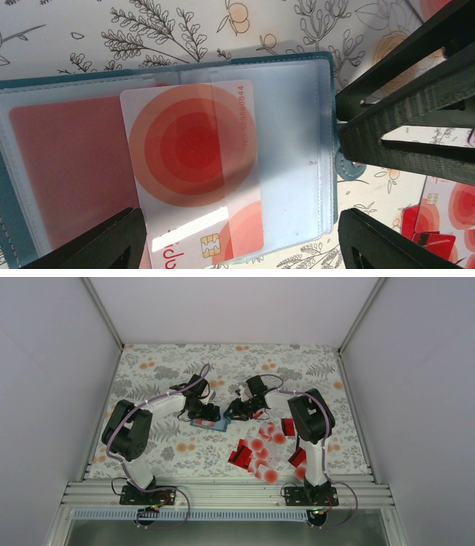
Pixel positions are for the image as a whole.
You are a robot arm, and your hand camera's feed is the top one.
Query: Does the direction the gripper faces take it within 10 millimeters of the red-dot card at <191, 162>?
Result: No
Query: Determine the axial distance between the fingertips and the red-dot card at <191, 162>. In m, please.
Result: Around 0.017 meters forward.
